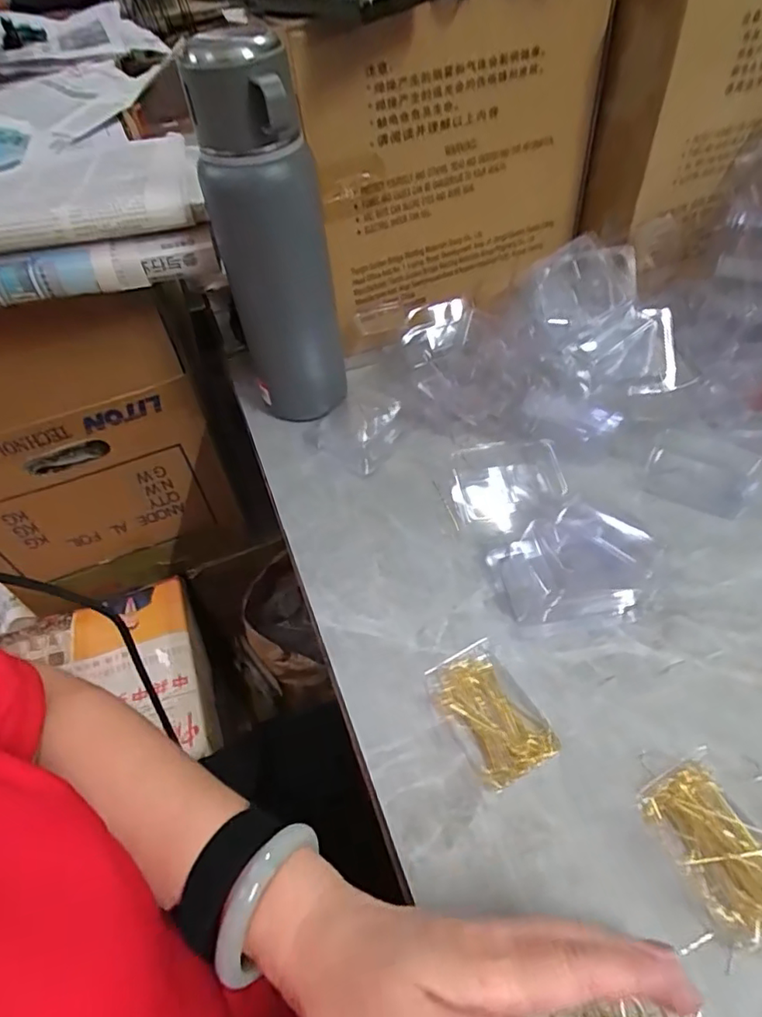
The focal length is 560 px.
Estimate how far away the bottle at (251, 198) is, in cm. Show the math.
Opposite edges: (221, 30), (317, 419)
Actual span ≈ 31.4 cm
Span in the image = √((317 − 221)² + (419 − 30)²) = 401 px
Depth = focal length × actual span / span in the image = 560 × 31.4 / 401 = 43.9 cm
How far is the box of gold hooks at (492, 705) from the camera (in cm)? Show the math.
Opposite edges: (451, 657), (529, 772)
Actual span ≈ 8.4 cm
Span in the image = √((529 − 451)² + (772 − 657)²) = 139 px
Depth = focal length × actual span / span in the image = 560 × 8.4 / 139 = 33.8 cm
